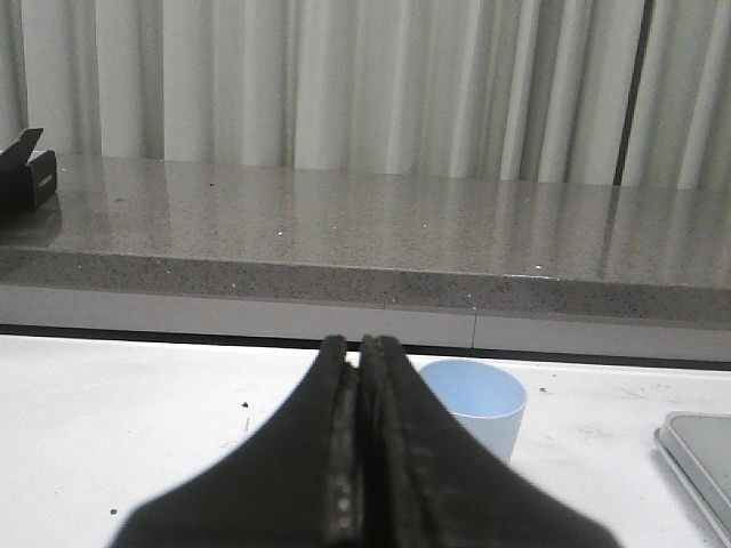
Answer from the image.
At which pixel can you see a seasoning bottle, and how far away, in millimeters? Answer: I don't see a seasoning bottle.
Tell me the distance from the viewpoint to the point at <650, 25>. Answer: Roughly 1114 millimeters.
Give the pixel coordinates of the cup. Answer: <479, 401>
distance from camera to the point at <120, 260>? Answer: The point at <120, 260> sits about 587 millimeters away.
